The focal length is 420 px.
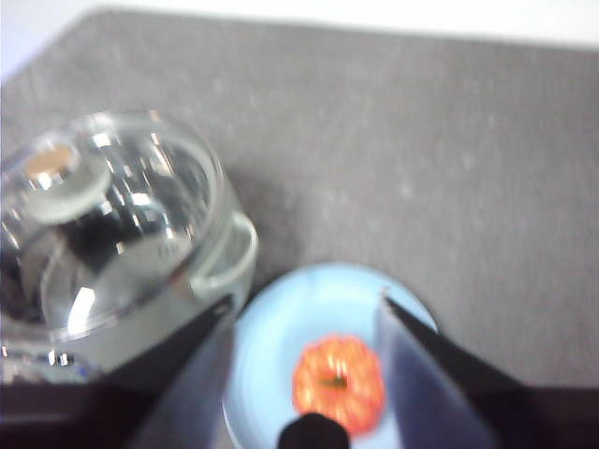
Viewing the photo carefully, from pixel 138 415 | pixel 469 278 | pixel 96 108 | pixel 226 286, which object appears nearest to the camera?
pixel 138 415

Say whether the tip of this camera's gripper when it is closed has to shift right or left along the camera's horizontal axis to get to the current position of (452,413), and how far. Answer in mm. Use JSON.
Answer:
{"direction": "right", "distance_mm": 28}

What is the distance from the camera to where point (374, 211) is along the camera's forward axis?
497 millimetres

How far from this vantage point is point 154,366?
8.4cm

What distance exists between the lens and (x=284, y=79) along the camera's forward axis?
683 mm

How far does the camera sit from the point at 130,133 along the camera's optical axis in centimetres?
43.5

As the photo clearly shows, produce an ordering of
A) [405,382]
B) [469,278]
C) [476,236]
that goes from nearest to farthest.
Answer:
[405,382] → [469,278] → [476,236]

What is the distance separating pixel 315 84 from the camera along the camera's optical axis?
2.179 ft

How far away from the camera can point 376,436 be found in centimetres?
35.2

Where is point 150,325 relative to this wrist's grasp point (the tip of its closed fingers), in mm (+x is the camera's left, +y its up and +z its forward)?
(120, -53, 191)

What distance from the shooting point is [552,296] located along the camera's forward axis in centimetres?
40.6

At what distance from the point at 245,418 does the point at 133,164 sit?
28.1 centimetres

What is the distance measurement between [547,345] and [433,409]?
1.168ft

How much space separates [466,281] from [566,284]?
9.2 centimetres

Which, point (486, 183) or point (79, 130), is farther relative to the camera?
point (486, 183)

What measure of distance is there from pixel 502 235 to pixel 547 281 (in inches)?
2.51

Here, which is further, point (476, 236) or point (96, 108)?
point (96, 108)

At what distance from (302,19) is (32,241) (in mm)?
596

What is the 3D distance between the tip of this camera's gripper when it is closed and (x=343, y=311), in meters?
0.30

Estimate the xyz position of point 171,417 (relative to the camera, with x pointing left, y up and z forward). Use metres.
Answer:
(0.026, -0.037, 0.080)

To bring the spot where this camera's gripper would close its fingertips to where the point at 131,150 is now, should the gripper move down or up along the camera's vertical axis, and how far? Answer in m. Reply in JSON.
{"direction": "up", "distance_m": 0.103}

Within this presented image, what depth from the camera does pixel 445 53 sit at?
66.5 cm

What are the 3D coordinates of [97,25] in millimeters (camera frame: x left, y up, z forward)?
(434, 411, 879)

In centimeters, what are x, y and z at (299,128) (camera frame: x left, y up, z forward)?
(1.0, 13.6, 60.6)

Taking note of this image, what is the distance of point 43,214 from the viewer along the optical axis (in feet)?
1.04

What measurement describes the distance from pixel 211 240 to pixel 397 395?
0.834 feet

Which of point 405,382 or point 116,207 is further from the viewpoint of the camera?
point 116,207
